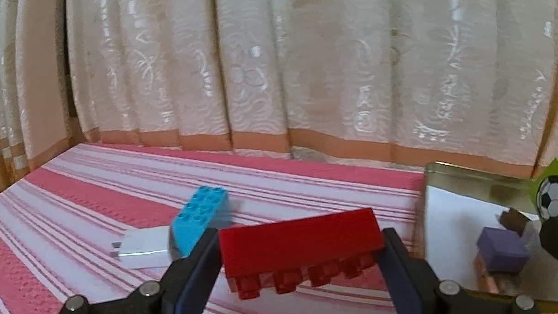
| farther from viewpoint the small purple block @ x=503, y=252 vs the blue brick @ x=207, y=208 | the blue brick |
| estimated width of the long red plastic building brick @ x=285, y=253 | 2 centimetres |
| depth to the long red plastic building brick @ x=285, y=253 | 10 centimetres |
